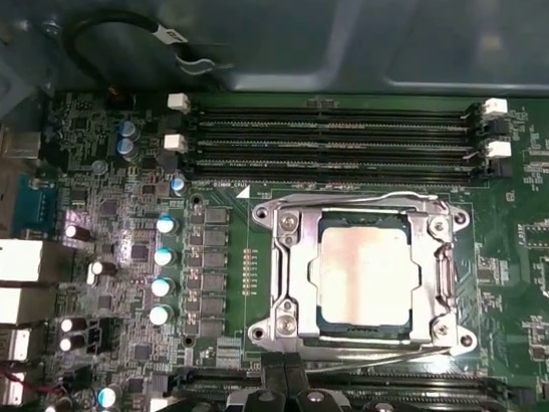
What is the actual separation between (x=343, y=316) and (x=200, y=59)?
0.132m

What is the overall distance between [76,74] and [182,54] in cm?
5.3

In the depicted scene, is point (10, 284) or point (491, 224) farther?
point (491, 224)

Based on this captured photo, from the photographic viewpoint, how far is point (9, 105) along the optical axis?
14.8cm

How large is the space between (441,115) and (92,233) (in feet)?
0.590

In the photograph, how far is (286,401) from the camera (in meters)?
0.114

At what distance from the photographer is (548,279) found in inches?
7.39

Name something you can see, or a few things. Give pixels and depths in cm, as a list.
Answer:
- green motherboard (531,260): 18.9 cm
- motherboard socket (285,269): 18.2 cm
- metal-framed socket (360,272): 17.9 cm

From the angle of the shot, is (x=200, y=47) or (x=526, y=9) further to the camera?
(x=200, y=47)

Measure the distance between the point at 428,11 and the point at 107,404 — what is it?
20.3 cm

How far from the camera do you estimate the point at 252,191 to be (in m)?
0.194

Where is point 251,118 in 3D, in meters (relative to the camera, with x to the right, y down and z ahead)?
(-0.012, -0.043, 0.197)

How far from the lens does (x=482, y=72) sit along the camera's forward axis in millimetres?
187

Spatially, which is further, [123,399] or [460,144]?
[460,144]

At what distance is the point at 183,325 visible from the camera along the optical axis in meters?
0.181

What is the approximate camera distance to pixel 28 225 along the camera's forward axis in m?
0.181

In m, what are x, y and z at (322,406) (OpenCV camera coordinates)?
(0.013, 0.053, 0.105)

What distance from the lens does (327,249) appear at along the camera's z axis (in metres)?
0.181
